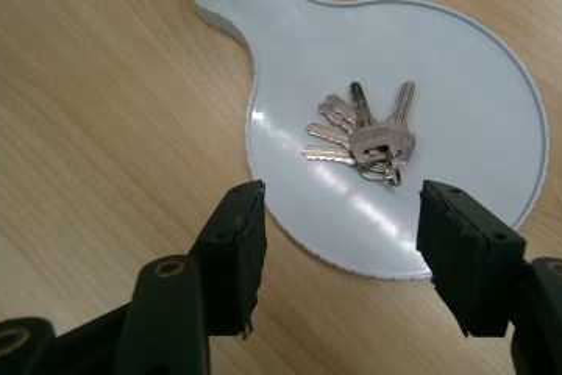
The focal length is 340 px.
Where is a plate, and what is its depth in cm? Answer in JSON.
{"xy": [322, 44], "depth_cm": 20.7}
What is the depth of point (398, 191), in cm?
18.4
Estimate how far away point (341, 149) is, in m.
0.191
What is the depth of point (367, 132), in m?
0.186
